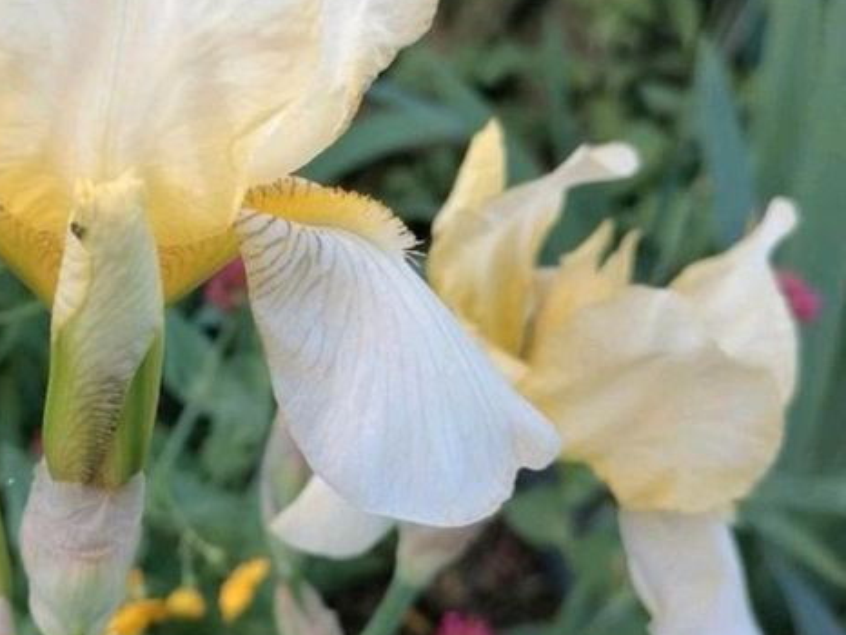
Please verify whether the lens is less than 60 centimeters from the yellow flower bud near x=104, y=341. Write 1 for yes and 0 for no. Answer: 1
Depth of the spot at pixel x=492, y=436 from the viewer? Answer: The spot at pixel x=492, y=436 is at a depth of 29.1 centimeters.
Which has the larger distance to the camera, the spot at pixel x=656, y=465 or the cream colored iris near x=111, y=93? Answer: When the spot at pixel x=656, y=465 and the cream colored iris near x=111, y=93 are compared by camera distance, the farther is the spot at pixel x=656, y=465.
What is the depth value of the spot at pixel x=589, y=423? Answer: The camera sees the spot at pixel x=589, y=423 at a depth of 38.0 centimeters.
